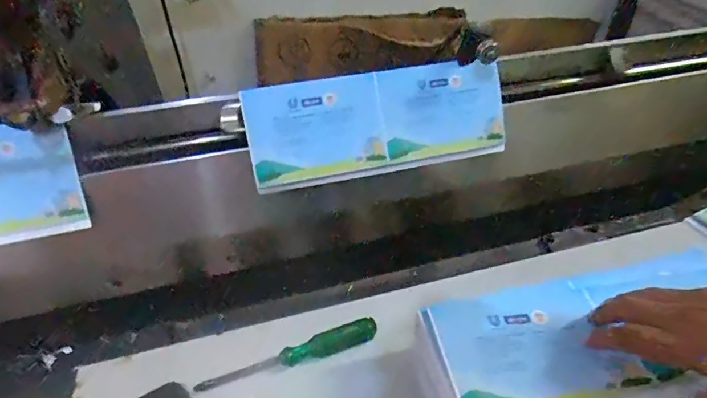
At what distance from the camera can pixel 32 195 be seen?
0.456m

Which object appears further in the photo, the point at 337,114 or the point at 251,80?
the point at 251,80

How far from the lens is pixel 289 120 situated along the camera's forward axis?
501 millimetres

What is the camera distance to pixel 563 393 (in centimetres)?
34.8

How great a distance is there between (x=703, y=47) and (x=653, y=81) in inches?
5.39

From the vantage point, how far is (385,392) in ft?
1.442

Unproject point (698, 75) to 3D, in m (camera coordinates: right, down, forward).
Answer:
(0.489, -0.175, 0.625)

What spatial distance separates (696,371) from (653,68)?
46.9 cm

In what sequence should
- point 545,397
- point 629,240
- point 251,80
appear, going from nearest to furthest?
point 545,397
point 629,240
point 251,80

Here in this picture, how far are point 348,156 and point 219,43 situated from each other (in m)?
0.612

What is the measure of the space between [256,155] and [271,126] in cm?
3.7

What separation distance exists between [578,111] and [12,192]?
68.8 centimetres

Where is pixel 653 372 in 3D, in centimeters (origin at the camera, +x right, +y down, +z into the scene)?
(23.5, 13.6, 34.7)

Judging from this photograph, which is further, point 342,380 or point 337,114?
point 337,114

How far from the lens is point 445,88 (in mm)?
533

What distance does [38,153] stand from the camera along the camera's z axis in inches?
17.78

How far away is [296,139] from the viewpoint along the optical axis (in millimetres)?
505

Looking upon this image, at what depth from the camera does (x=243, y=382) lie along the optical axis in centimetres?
43.6

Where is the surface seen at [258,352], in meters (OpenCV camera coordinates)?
(-0.100, 0.161, 0.465)

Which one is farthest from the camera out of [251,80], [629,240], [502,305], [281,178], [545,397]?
[251,80]

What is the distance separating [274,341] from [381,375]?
0.388 ft

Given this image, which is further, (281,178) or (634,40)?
(634,40)

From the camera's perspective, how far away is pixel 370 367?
45.9 centimetres
